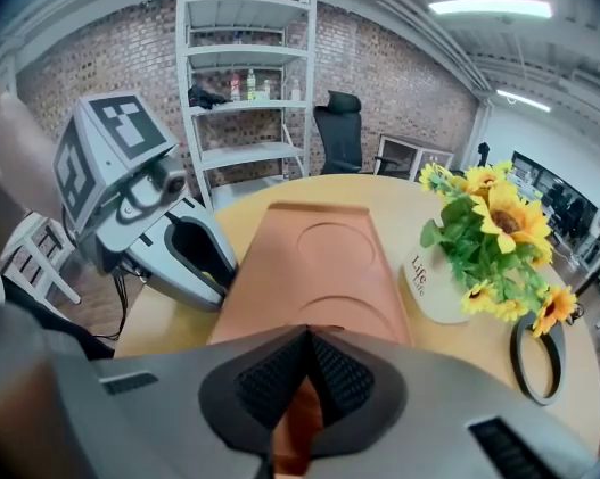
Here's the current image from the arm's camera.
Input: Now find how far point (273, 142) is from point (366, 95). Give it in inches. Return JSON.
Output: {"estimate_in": 57.7}
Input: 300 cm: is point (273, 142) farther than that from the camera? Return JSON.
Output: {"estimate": false}
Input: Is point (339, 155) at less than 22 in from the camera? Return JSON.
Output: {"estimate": false}
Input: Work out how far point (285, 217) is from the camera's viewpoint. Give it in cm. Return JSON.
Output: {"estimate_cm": 20.1}
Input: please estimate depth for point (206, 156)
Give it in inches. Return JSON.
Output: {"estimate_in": 56.5}
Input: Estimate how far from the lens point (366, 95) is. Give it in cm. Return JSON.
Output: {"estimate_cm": 185.3}
